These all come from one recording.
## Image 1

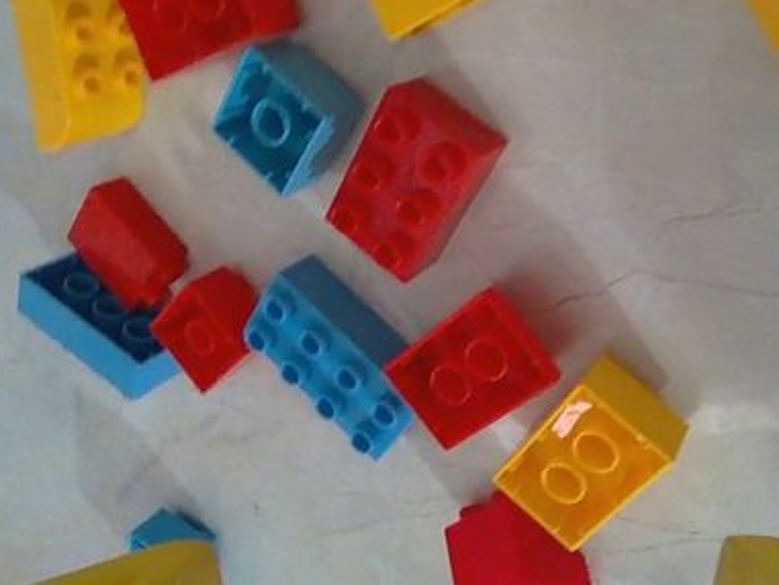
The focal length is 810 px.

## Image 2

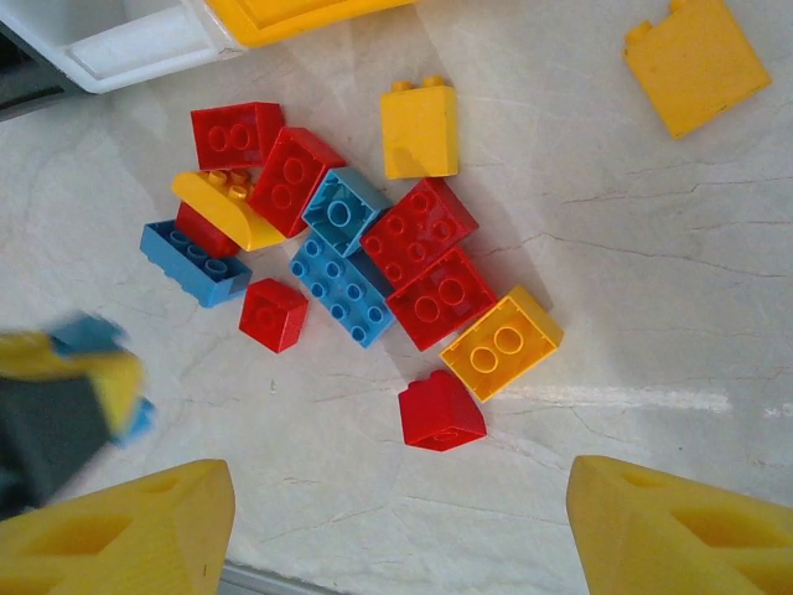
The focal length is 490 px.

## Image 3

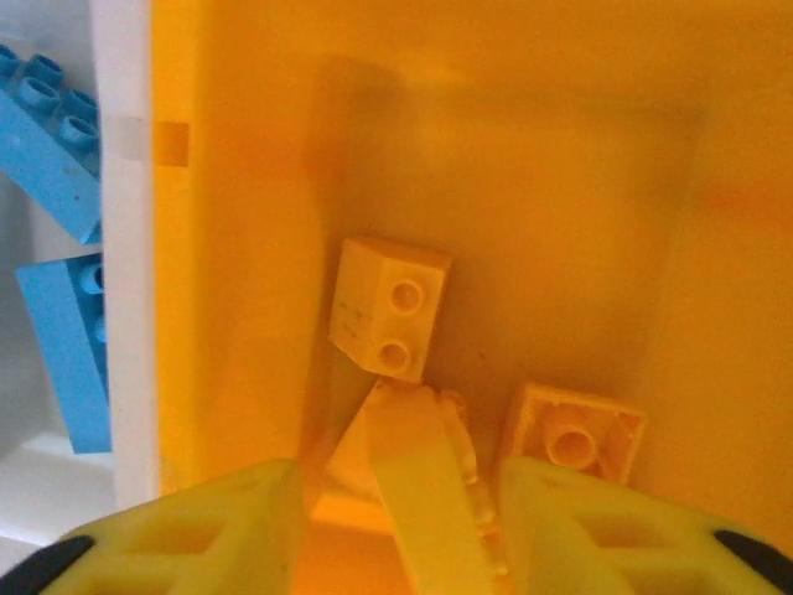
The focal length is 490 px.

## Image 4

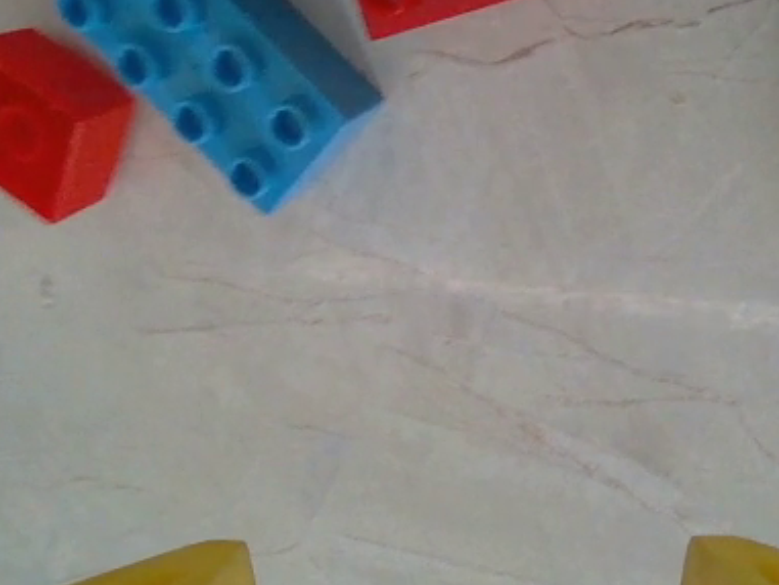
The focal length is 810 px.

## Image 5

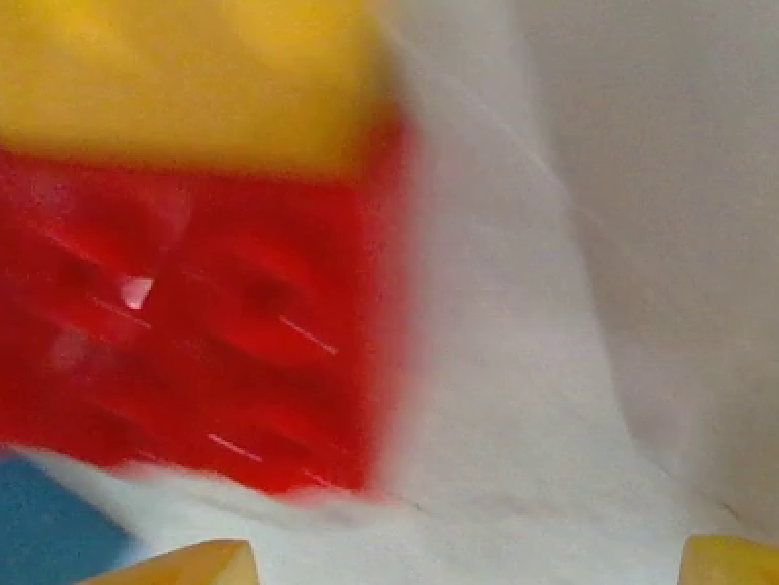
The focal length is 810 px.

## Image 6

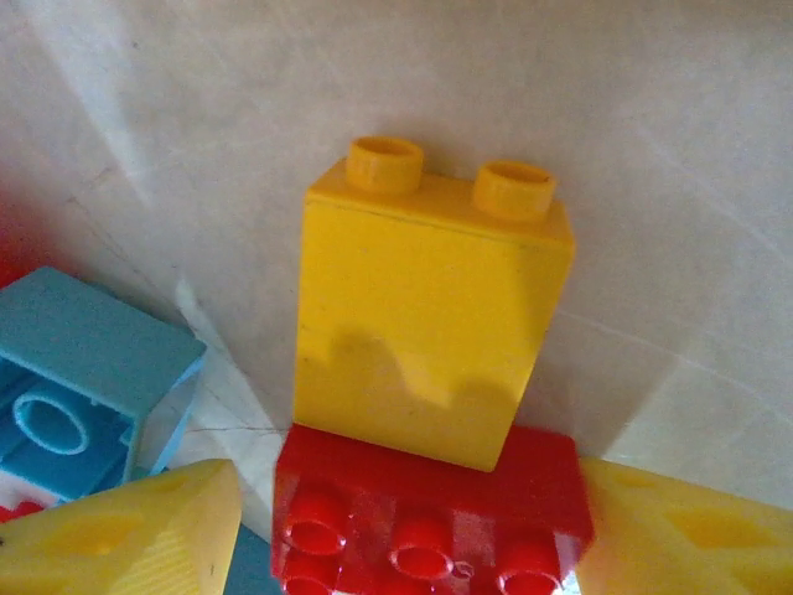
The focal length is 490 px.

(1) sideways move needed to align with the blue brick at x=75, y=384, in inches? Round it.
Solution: 2 inches left
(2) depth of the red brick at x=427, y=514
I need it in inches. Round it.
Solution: 3 inches
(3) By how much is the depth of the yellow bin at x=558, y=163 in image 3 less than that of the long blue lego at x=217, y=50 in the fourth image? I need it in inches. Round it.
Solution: 1 inch
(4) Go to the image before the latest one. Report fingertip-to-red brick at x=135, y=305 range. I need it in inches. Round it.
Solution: 2 inches
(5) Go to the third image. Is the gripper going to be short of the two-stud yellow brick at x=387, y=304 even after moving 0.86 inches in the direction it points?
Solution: yes
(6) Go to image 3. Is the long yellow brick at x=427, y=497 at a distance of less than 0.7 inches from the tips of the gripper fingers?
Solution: no
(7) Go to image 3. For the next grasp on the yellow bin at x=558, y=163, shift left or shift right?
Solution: right
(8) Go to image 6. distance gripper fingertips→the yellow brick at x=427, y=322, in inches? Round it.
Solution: 2 inches
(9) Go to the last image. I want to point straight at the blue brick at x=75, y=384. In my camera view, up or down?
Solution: up
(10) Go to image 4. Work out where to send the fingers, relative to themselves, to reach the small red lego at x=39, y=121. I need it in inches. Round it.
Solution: 4 inches left; 1 inch up; 4 inches forward
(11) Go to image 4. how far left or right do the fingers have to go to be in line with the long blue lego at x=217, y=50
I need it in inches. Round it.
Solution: 2 inches left
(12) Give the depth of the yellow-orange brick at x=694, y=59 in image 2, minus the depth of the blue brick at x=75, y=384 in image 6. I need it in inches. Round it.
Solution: 4 inches
